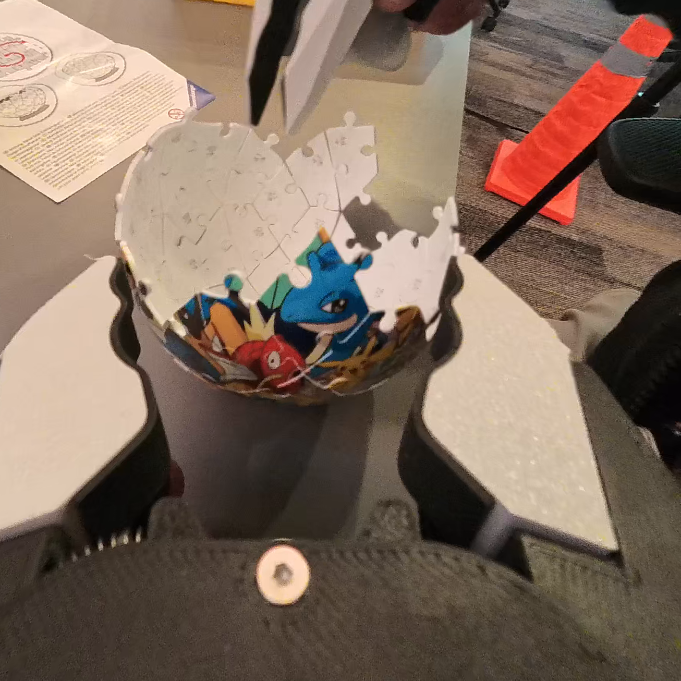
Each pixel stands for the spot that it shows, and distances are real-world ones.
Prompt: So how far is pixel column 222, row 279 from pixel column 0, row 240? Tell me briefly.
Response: Approximately 131 mm.

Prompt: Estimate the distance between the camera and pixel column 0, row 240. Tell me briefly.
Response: Somewhere near 197 mm.

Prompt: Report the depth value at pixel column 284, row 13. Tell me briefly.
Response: About 187 mm from the camera.

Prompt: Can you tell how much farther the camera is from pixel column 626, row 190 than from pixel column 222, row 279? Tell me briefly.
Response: Approximately 79 mm.

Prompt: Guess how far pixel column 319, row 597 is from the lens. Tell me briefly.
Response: Roughly 52 mm.

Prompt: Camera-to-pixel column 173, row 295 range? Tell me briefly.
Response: Somewhere near 152 mm.

